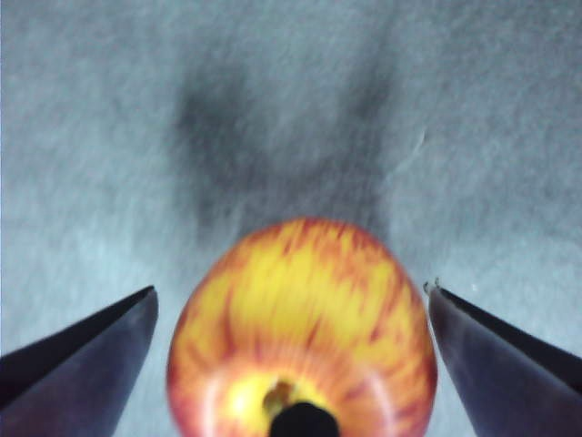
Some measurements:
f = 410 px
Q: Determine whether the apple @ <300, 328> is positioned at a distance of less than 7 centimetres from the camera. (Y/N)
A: N.
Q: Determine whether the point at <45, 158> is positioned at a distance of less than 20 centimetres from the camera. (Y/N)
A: Y.
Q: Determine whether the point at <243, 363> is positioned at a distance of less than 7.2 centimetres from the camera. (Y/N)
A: N.
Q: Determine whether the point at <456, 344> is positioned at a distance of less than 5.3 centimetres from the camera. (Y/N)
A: N.
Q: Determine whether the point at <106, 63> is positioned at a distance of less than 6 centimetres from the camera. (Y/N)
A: N.
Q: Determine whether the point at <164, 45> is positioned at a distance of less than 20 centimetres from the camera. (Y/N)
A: Y.
